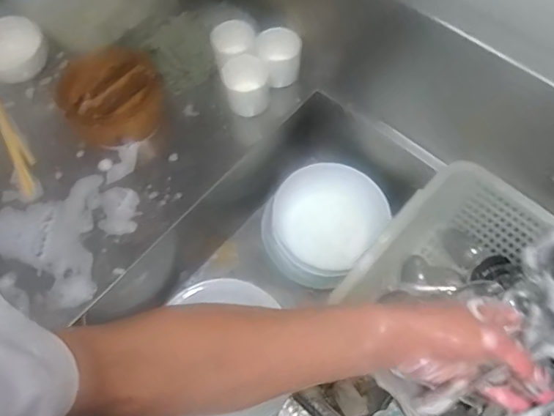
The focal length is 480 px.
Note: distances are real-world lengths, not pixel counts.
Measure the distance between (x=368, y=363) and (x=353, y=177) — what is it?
0.440 m

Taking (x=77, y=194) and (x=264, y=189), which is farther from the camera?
(x=264, y=189)

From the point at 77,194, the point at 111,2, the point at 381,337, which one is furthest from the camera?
the point at 111,2

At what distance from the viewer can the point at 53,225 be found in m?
0.669

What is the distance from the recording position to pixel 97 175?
0.701 m

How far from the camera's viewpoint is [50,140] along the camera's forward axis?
0.737 meters

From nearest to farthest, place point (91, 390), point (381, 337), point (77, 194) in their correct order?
point (91, 390)
point (381, 337)
point (77, 194)

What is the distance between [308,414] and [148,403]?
454mm

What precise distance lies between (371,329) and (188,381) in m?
0.151

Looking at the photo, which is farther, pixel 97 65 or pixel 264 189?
pixel 264 189

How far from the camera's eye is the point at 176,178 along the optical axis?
691 millimetres

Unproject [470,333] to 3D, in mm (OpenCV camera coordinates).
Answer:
(159, 103, 392)

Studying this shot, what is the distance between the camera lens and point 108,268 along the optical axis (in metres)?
0.630

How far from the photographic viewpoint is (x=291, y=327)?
0.383 metres

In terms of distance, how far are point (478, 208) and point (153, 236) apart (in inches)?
17.77

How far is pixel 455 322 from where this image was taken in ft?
1.294

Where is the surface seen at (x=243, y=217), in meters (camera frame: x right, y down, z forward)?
(-0.061, 0.018, 0.870)

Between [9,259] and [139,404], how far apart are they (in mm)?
416

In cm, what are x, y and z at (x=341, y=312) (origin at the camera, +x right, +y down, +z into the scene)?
(5.2, 8.5, 39.1)

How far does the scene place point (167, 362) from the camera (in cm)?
34.8

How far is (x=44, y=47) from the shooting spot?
31.36 inches

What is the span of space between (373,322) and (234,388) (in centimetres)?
12.3

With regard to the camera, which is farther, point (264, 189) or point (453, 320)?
point (264, 189)
